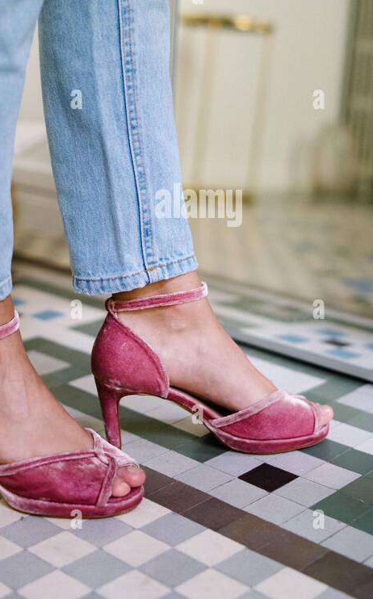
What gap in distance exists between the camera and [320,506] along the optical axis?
0.65m

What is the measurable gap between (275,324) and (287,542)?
563 millimetres

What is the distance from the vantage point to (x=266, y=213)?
240 cm

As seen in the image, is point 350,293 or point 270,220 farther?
point 270,220

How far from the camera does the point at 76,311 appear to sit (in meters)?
1.12

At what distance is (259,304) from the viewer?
4.07 feet

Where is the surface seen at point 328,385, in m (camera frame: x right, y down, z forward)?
(0.15, 0.09, 0.92)

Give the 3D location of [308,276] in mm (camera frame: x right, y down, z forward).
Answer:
(216, -41, 1515)

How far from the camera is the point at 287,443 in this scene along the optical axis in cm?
73

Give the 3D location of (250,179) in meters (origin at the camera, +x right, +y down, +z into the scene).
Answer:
(0.21, -0.38, 2.74)

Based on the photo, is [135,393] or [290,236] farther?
[290,236]

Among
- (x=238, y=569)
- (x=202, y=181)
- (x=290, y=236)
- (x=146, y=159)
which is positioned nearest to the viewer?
(x=238, y=569)

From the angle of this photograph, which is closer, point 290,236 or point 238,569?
point 238,569

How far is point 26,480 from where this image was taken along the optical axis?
0.60m

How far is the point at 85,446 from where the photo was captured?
0.62 meters

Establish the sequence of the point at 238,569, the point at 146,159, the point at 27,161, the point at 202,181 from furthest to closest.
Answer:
the point at 202,181 → the point at 27,161 → the point at 146,159 → the point at 238,569

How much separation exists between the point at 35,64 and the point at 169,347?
0.53m

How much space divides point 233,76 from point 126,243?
83.4 inches

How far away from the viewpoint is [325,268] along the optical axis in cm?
160

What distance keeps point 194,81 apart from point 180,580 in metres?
2.20

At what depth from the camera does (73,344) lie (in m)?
1.00

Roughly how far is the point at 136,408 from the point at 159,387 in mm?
151

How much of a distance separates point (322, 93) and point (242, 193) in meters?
0.54
